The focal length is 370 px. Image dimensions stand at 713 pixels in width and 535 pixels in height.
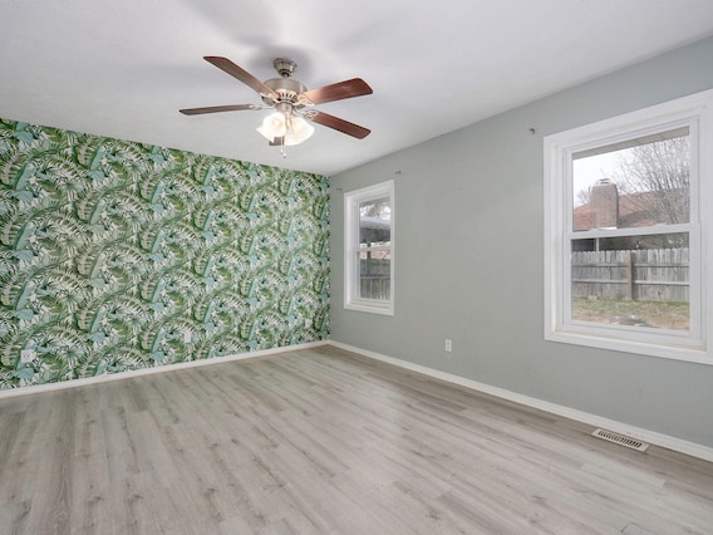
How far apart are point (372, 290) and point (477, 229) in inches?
77.6

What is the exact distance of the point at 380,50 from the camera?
233cm

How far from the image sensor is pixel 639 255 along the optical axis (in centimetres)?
251

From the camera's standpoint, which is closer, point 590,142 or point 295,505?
point 295,505

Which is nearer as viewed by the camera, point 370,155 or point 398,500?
point 398,500

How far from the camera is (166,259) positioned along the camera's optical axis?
168 inches

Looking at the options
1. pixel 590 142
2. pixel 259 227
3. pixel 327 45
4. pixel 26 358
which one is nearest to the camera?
pixel 327 45

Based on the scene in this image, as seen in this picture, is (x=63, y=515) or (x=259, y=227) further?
(x=259, y=227)

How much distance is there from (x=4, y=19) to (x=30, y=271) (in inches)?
91.1

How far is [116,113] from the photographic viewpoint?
331 centimetres

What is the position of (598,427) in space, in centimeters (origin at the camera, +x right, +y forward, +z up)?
(174, 255, -115)

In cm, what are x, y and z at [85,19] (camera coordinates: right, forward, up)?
(-148, 209, 137)

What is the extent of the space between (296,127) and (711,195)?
263 centimetres

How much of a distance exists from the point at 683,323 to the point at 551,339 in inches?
32.6

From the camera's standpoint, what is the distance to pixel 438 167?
3.82 meters

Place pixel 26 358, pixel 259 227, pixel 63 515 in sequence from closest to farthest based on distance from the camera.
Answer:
1. pixel 63 515
2. pixel 26 358
3. pixel 259 227

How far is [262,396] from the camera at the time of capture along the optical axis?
11.1ft

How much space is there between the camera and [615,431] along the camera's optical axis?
248 cm

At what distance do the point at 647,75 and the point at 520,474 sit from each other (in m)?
2.66

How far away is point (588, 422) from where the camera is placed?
2.62 metres

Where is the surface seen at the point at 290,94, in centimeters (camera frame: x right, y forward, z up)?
(-42, 238, 111)

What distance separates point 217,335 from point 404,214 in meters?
2.73

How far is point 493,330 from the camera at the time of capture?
3.29 m
